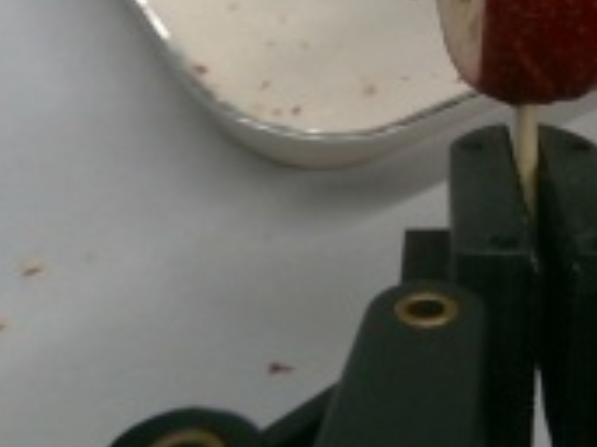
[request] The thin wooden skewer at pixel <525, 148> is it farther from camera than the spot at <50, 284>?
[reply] no
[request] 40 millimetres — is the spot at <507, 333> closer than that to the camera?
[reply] no
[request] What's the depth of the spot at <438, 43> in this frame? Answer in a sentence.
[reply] That's 173 millimetres.
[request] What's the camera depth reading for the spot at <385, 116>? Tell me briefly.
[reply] Estimated at 161 millimetres.
